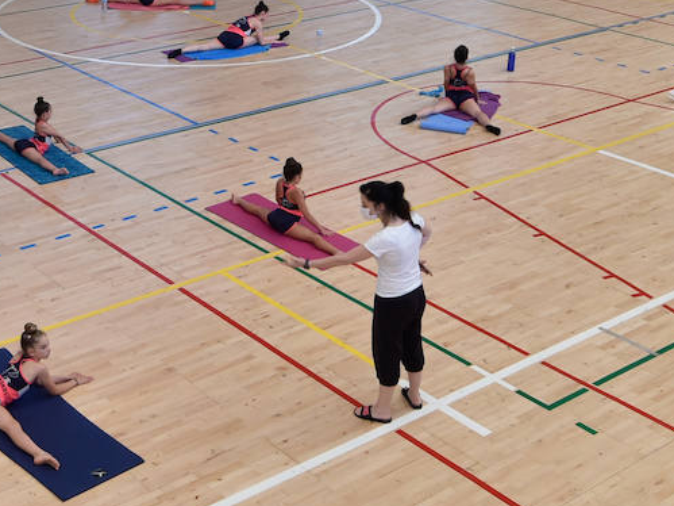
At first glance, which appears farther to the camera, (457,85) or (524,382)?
(457,85)

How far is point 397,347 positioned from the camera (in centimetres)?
798

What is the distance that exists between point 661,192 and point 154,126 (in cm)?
592

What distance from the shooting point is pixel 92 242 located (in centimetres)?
1079

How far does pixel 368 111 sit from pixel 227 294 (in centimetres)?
518

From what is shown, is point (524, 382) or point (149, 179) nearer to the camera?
point (524, 382)

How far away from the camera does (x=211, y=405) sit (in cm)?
846

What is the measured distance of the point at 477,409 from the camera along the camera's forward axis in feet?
28.3

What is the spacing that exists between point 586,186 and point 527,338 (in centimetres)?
358

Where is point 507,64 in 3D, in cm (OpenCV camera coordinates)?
(242, -273, 1644)

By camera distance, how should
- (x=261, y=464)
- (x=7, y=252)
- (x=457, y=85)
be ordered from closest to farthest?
(x=261, y=464) → (x=7, y=252) → (x=457, y=85)

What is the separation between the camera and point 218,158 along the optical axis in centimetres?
1286

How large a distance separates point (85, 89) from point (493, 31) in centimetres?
696

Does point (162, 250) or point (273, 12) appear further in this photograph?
point (273, 12)

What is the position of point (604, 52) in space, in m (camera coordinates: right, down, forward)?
(4.05, -3.09, 17.56)

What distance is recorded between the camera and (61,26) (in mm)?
18023

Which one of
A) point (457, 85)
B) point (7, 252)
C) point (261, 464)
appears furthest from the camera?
point (457, 85)

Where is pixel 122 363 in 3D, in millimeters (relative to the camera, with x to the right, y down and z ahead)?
(-1712, 869, 8909)

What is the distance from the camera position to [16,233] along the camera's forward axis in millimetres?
10878

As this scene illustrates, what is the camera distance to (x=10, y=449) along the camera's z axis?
784 cm

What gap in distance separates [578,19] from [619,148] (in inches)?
247

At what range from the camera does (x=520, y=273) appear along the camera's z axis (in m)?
10.6

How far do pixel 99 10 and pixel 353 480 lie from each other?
529 inches
